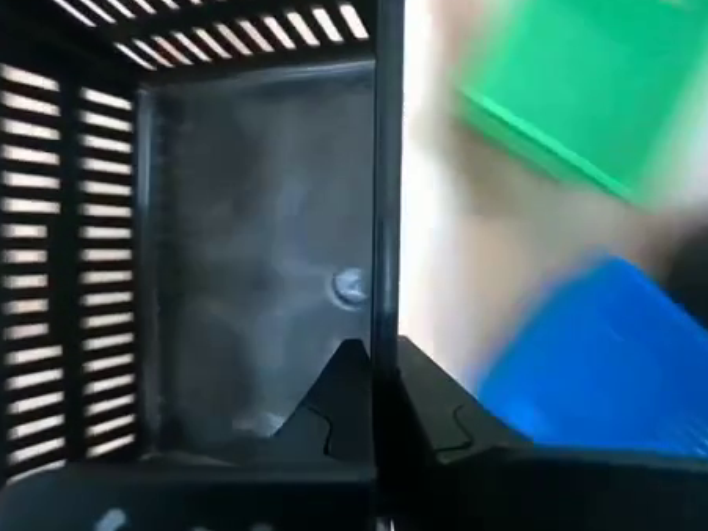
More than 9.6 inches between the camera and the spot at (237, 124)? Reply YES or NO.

NO.

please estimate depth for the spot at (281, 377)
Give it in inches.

6.5 inches.

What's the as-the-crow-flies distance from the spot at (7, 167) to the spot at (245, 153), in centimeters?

7.0 centimeters.

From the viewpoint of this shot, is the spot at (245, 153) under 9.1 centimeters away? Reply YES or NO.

NO.

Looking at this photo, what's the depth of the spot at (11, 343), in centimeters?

13.0 centimeters.

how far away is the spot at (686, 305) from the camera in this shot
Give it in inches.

13.0 inches.

